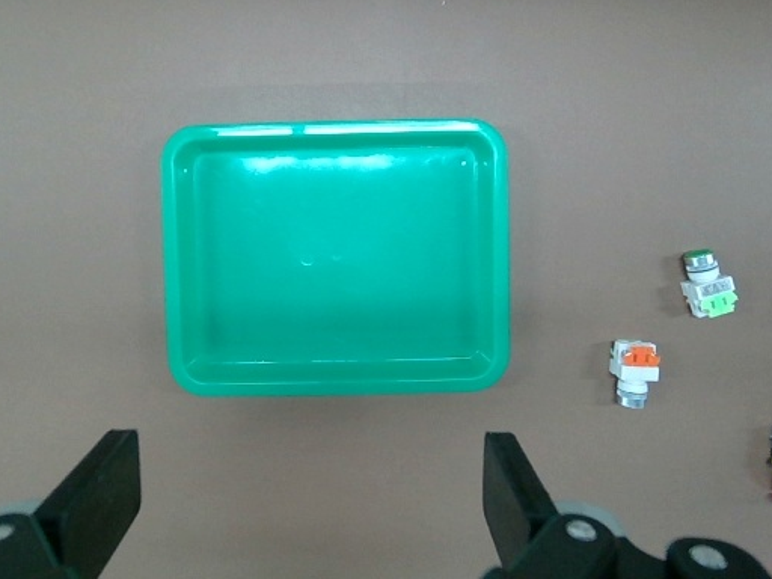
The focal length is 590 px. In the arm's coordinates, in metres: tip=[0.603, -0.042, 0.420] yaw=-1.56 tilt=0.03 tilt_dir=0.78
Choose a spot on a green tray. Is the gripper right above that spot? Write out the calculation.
Green tray: pixel (336, 254)
Going straight down, the gripper lands at: (348, 256)
Gap right in the image ≈ -0.012 m
Gap up in the image ≈ 0.003 m
Image right, in the arm's axes = (cos(yaw), sin(yaw)) = (cos(-1.56), sin(-1.56)) = (0.011, -1.000)
Image up, in the arm's axes = (-sin(yaw), cos(yaw)) = (1.000, 0.011)
Move = gap right * image right + gap up * image up = -0.012 * (0.011, -1.000) + 0.003 * (1.000, 0.011) = (0.003, 0.012) m
New position = tip + move = (0.603, -0.042) + (0.003, 0.012) = (0.606, -0.030) m
Length of the move = sqrt(0.003^2 + 0.012^2) = 0.012 m
Lined up (within 0.02 m)? 0.012 < 0.02, so yes
